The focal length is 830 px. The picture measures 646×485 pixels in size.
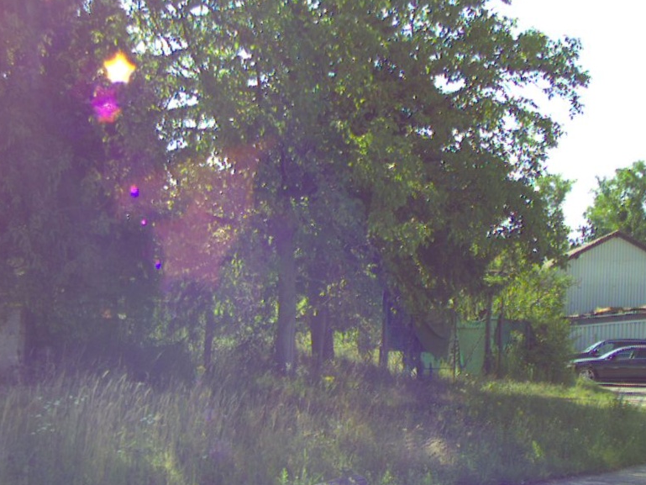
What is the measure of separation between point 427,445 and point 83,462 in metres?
4.62

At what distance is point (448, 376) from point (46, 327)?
1035cm

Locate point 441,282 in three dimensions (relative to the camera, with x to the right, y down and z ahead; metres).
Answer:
(2.54, 0.88, 19.13)

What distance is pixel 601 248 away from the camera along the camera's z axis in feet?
186

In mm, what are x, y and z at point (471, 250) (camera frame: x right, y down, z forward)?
(2965, 186, 18005)

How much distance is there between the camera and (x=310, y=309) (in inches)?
685

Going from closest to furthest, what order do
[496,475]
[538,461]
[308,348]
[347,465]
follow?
[347,465] < [496,475] < [538,461] < [308,348]

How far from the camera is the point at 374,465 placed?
28.5 ft

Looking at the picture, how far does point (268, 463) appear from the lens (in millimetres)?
7797

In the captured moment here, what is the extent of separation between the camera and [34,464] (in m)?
6.83

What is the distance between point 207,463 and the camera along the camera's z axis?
774 cm

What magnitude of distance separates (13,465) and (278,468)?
248 cm

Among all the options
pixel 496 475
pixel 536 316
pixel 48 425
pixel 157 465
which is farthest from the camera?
pixel 536 316

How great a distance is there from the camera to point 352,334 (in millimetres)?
22050

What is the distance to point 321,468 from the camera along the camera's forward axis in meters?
8.19

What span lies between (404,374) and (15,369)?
35.6ft

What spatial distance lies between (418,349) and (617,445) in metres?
11.3

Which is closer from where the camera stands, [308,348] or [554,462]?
[554,462]

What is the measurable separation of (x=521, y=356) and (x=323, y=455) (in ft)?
59.7

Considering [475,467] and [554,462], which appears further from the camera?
[554,462]

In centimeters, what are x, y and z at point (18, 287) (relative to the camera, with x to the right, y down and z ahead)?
(-512, 69, 1350)

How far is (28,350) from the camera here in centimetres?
1594

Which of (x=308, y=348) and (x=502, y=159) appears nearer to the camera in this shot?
(x=502, y=159)
